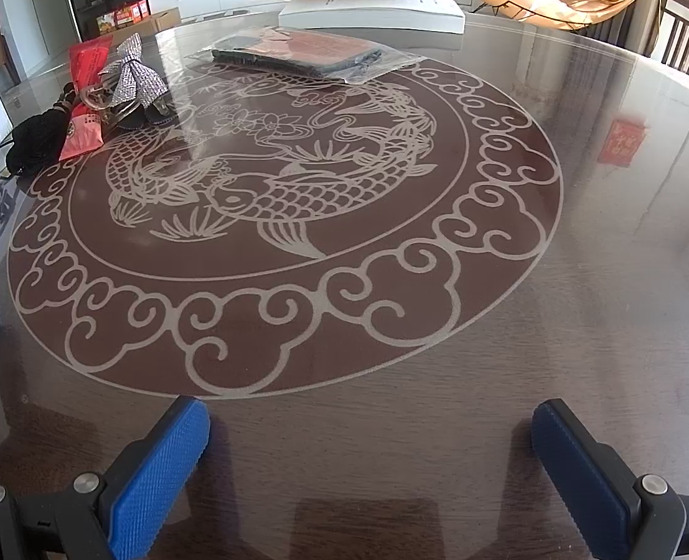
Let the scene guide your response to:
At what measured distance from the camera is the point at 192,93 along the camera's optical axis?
271mm

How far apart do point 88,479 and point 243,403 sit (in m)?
0.061

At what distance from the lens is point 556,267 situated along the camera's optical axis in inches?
5.79

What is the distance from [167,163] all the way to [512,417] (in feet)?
0.724

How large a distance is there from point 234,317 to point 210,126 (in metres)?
0.155

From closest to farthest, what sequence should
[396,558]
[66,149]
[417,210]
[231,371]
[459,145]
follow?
[396,558] < [231,371] < [417,210] < [459,145] < [66,149]

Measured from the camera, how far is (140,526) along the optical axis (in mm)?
62

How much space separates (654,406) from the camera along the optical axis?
0.105 meters

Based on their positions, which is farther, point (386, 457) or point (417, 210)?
point (417, 210)

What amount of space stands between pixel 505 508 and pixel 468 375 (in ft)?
0.153

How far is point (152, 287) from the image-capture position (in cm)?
15.0

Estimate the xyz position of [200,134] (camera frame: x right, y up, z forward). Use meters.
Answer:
(-0.094, 0.095, 0.225)

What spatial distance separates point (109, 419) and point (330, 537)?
0.088 metres

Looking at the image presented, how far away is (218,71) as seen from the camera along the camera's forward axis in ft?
0.972

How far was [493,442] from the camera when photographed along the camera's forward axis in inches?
4.19

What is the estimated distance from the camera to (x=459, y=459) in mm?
104

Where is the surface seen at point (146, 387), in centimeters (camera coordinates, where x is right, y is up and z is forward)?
(-7.3, -3.9, 12.3)

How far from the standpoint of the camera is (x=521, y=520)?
3.53 inches

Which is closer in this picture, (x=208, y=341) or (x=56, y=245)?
(x=208, y=341)

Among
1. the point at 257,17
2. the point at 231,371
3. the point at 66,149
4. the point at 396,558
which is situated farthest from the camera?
the point at 257,17

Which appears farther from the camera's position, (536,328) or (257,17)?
(257,17)

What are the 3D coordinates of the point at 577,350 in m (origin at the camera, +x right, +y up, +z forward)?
(0.087, -0.026, 0.123)
